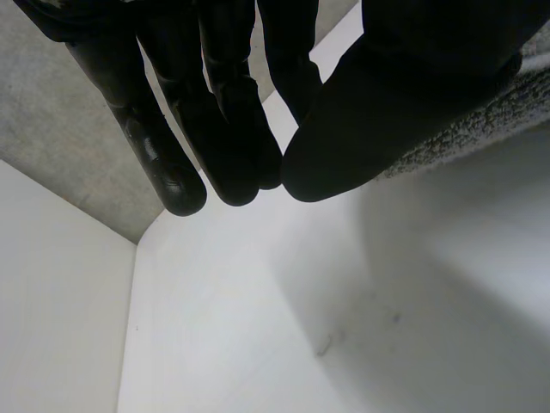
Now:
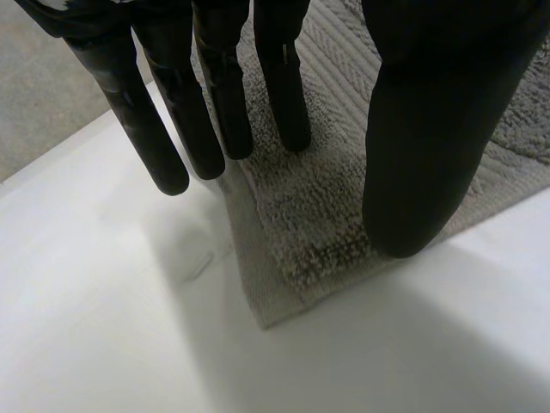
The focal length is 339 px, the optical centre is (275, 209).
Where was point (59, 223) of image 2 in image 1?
[215, 278]
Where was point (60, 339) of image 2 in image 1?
[243, 383]
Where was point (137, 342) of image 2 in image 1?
[292, 397]
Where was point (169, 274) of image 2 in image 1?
[305, 347]
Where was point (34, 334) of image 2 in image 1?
[225, 375]
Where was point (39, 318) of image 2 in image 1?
[225, 363]
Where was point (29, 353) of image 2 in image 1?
[226, 388]
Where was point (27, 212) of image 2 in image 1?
[186, 258]
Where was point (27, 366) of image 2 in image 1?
[227, 398]
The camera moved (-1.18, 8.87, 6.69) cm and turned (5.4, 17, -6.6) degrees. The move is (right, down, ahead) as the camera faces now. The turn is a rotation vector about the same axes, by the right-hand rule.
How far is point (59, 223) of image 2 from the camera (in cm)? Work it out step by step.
In image 1: (215, 278)
Lens distortion: small
Corrected for the turn = (215, 278) rotated by (-5.4, -17, 6.6) degrees = (88, 307)
Shift in y = 307 − 223 = 84 px
Pixels from centre = 307 − 209 = 98 px
Depth = (focal length × move down − pixels from centre × move ahead) / shift = (339 × 8.87 − 98 × 6.69) / 84 = (3006.93 − 655.62) / 84 = 2351.31 / 84 = 28.0 cm
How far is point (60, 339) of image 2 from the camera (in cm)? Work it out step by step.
In image 1: (243, 383)
Lens distortion: small
Corrected for the turn = (243, 383) rotated by (-5.4, -17, 6.6) degrees = (104, 432)
Shift in y = 432 − 339 = 93 px
Pixels from centre = 432 − 209 = 223 px
Depth = (focal length × move down − pixels from centre × move ahead) / shift = (339 × 8.87 − 223 × 6.69) / 93 = (3006.93 − 1491.87) / 93 = 1515.06 / 93 = 16.3 cm
